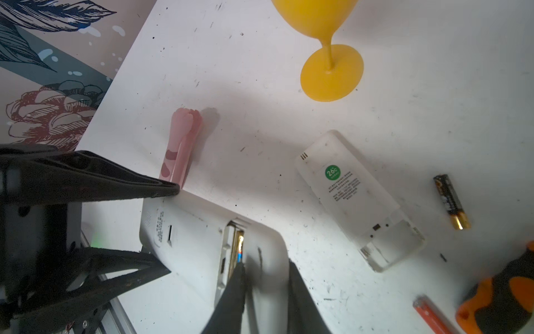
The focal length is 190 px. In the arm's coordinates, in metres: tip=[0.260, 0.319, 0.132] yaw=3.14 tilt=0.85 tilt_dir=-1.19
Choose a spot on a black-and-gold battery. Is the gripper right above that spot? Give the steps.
Black-and-gold battery: pixel (452, 202)
Where the gripper would land: (264, 271)
Offset right in the image ≈ 0.125 m
Offset up in the image ≈ 0.036 m
Image right, in the arm's axes = (cos(yaw), sin(yaw)) = (cos(3.14), sin(3.14)) = (-1.000, 0.002)
Image up, in the arm's axes = (-sin(yaw), cos(yaw)) = (-0.002, -1.000)
Move = offset right × image right + offset up × image up = 0.125 × (-1.000, 0.002) + 0.036 × (-0.002, -1.000) = (-0.125, -0.036) m
Target = tip + move = (0.260, 0.319) + (-0.125, -0.036) = (0.135, 0.283) m
Length of the move = √((-0.125)² + (-0.036)²) = 0.130 m
Lined up (within 0.02 m)? 0.130 ≥ 0.02, so no
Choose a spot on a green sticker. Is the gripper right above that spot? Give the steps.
Green sticker: pixel (333, 172)
Where the gripper would land: (264, 271)
Offset right in the image ≈ 0.033 m
Offset up in the image ≈ 0.068 m
Image right, in the arm's axes = (cos(yaw), sin(yaw)) = (cos(3.14), sin(3.14)) = (-1.000, 0.002)
Image up, in the arm's axes = (-sin(yaw), cos(yaw)) = (-0.002, -1.000)
Move = offset right × image right + offset up × image up = 0.033 × (-1.000, 0.002) + 0.068 × (-0.002, -1.000) = (-0.033, -0.068) m
Target = tip + move = (0.260, 0.319) + (-0.033, -0.068) = (0.227, 0.251) m
Length of the move = √((-0.033)² + (-0.068)²) = 0.076 m
Lined up (within 0.02 m)? 0.076 ≥ 0.02, so no
